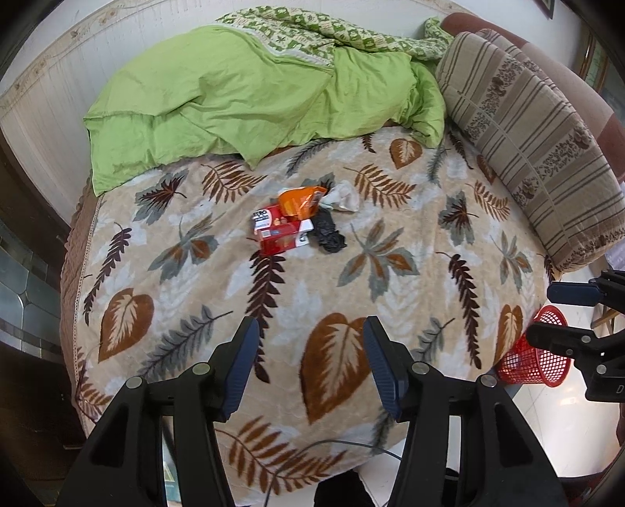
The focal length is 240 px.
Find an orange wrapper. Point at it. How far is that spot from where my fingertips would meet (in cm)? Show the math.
Where the fingertips would meet: pixel (311, 322), depth ≈ 13.1 cm
Orange wrapper: pixel (300, 200), depth ≈ 38.5 cm
Ahead = object depth - fingertip depth = 38.5 - 13.1 = 25.4 cm
Right of the fingertips ≈ -1.8 cm
Down from the fingertips ≈ -13.1 cm
Distance = sqrt(ahead^2 + right^2 + down^2) = sqrt(25.4^2 + (-1.8)^2 + (-13.1)^2) = 28.6 cm
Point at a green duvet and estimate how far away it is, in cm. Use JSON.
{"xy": [250, 94], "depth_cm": 42.2}
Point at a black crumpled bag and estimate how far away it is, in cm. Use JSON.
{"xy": [329, 231], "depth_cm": 41.1}
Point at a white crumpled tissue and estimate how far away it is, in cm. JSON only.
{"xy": [345, 196], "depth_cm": 43.8}
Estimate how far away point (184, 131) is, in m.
0.423
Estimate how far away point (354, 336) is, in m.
0.348
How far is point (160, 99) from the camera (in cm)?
35.8
